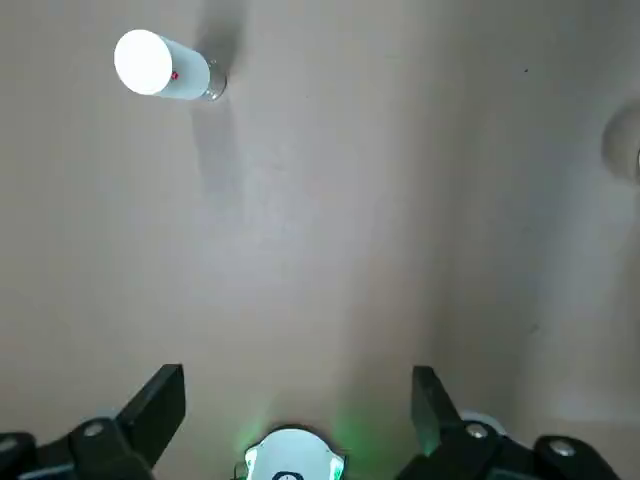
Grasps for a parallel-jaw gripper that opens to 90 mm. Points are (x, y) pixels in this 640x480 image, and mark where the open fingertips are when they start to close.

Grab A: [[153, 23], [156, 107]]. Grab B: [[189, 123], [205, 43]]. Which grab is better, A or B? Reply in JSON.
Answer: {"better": "A", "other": "slips"}

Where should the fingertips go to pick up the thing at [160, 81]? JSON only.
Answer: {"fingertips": [[153, 105], [163, 26]]}

